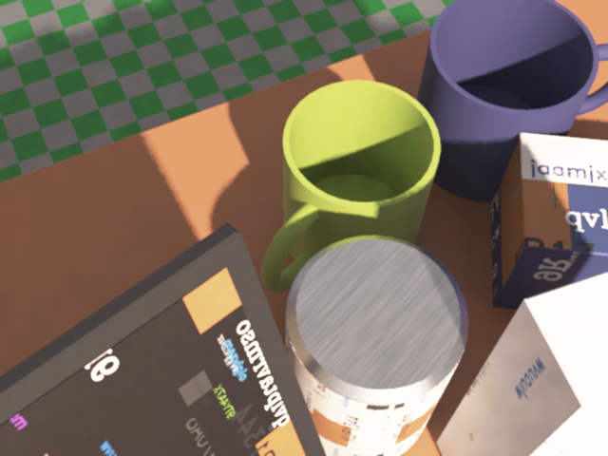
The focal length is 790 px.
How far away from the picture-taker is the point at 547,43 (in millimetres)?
460

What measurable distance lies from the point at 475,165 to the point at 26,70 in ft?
4.501

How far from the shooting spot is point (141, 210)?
18.33 inches

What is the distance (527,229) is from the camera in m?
0.381

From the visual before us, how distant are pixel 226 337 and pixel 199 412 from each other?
0.030 metres

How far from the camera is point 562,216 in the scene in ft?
1.264

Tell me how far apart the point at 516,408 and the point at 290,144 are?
0.588ft

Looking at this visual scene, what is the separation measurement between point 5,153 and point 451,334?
53.67 inches

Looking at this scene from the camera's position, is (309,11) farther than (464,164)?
Yes

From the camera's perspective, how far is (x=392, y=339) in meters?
0.309

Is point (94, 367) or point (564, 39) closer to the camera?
point (94, 367)

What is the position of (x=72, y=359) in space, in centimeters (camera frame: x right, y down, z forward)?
(-6.7, 3.8, 22.7)

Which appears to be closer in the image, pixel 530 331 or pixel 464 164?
pixel 530 331

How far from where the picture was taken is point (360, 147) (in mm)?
452

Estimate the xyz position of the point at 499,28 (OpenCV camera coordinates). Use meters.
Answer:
(0.116, -0.119, 0.467)

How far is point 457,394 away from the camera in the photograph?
1.352ft

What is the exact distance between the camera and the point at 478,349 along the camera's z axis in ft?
1.395
